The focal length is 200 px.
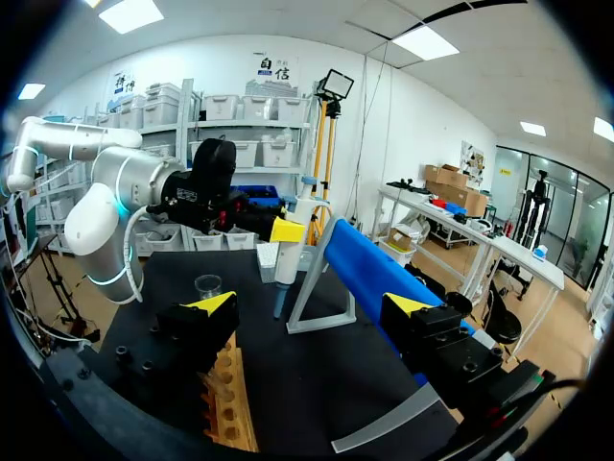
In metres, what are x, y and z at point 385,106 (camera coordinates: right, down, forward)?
(1.030, -1.644, 2.335)

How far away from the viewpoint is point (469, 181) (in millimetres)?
3328

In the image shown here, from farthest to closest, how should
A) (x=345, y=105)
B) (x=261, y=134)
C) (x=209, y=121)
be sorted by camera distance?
(x=345, y=105), (x=261, y=134), (x=209, y=121)

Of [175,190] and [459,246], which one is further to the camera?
[459,246]

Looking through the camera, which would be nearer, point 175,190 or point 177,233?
point 175,190

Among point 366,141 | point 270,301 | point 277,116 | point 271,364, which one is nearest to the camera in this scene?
point 271,364

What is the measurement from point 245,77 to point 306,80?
71.8cm

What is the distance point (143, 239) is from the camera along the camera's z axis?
5.022 feet

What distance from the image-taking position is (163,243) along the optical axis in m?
1.51

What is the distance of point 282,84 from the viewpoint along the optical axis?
6.217 feet

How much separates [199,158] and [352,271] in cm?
23.5

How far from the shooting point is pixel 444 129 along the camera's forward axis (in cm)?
275.2

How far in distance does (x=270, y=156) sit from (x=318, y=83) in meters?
0.82

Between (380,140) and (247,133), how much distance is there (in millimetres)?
1737

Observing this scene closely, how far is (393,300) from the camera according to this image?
9.6cm

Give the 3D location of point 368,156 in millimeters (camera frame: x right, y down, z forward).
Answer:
(774, -916, 2532)

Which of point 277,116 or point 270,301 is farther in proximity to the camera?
point 277,116

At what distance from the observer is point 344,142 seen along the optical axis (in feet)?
7.76

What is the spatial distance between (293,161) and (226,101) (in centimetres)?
97.9

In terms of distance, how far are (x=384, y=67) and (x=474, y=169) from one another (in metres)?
2.98

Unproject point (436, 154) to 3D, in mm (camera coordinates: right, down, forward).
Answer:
(2164, -1217, 2872)

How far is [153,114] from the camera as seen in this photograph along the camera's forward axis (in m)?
1.21

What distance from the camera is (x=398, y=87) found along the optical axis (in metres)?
2.27
